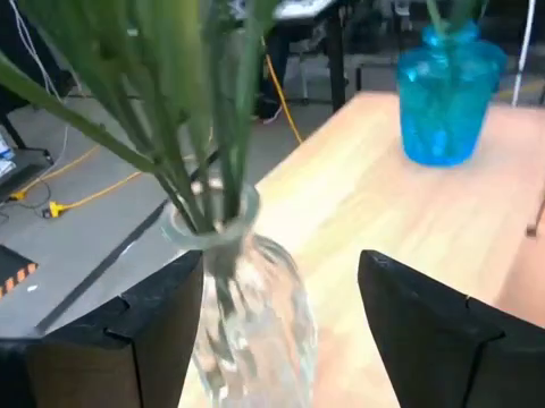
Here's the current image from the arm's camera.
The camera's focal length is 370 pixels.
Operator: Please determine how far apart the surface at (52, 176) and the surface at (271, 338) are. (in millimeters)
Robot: 3201
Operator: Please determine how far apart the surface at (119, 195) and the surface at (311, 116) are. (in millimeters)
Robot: 1413
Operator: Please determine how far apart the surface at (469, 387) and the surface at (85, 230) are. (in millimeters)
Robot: 2402
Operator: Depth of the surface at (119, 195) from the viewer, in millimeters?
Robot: 2400
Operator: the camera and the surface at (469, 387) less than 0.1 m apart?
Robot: yes
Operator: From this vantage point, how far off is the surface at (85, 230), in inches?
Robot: 84.9
